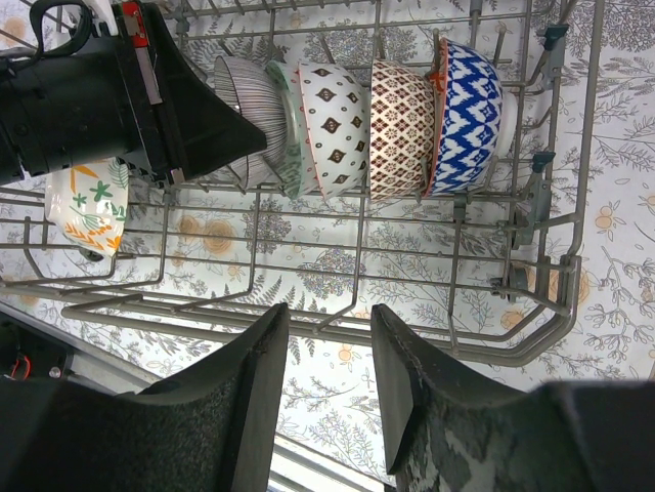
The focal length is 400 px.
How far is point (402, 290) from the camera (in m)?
0.404
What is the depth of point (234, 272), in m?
0.450
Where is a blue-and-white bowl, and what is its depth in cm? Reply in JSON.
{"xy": [472, 97], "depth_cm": 25.5}
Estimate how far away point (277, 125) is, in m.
0.309
